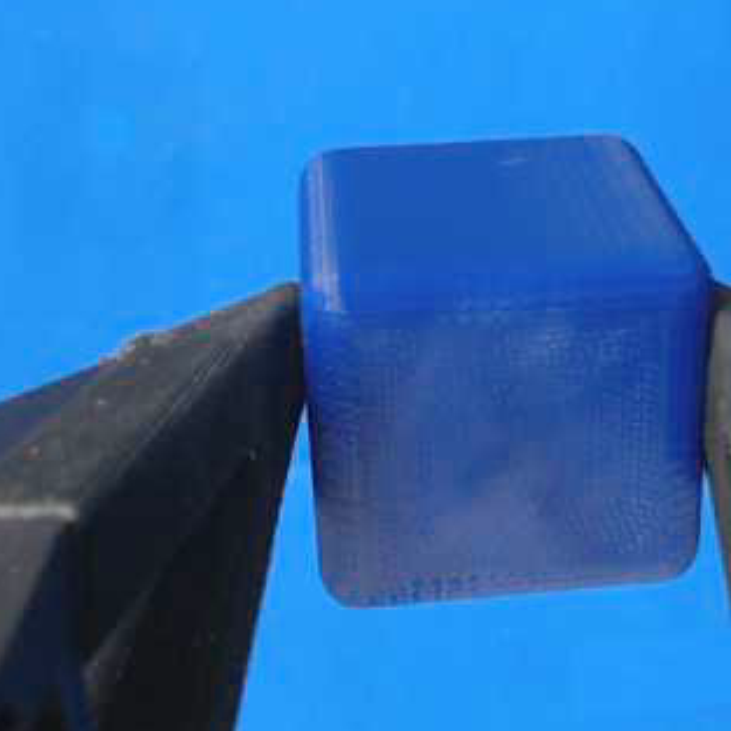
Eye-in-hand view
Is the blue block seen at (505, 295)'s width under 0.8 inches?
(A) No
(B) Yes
(A)
